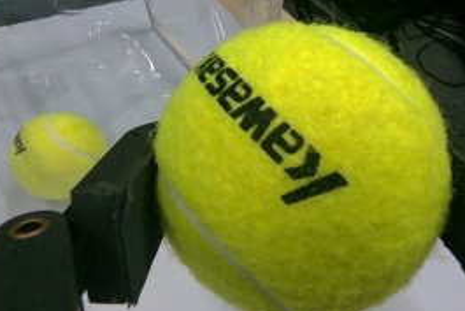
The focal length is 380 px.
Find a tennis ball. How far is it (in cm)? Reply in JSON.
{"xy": [306, 188], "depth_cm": 6.6}
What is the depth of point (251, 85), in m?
0.07
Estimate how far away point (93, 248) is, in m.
0.07
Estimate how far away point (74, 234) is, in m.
0.07
